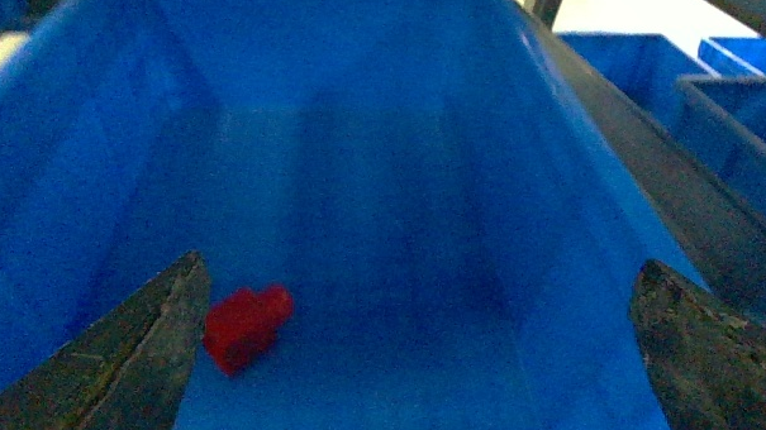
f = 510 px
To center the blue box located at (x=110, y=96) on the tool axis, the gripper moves 21 cm to the left and 9 cm down.
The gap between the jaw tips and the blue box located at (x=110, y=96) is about 37 cm.
